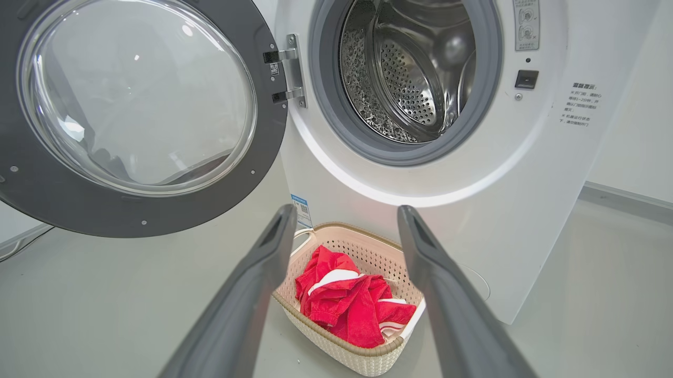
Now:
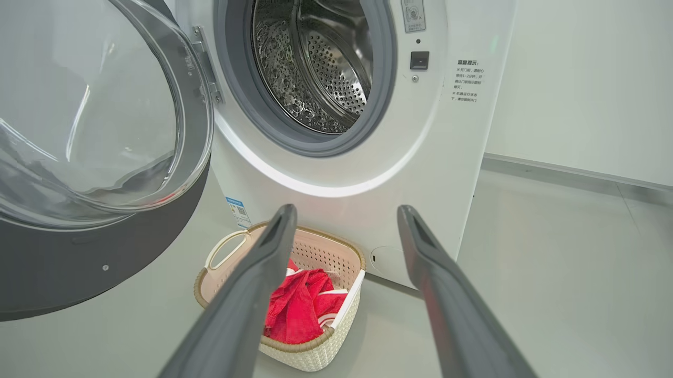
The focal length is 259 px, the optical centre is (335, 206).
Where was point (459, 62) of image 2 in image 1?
[575, 85]
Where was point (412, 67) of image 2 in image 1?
[517, 85]
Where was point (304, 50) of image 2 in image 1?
[377, 58]
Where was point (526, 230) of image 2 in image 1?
[598, 260]
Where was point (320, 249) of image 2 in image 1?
[381, 256]
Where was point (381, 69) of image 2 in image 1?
[482, 84]
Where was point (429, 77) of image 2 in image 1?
[534, 96]
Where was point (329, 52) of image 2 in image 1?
[402, 61]
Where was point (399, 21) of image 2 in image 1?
[509, 39]
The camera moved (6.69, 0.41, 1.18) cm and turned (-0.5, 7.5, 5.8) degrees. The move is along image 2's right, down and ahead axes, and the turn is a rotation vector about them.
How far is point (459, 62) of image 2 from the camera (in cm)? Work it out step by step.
In image 1: (575, 85)
Lens distortion: too large to triangulate
Estimated depth ≈ 27.6 cm
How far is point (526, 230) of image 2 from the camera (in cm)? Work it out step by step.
In image 1: (598, 260)
Lens distortion: too large to triangulate
Estimated depth ≈ 67.7 cm
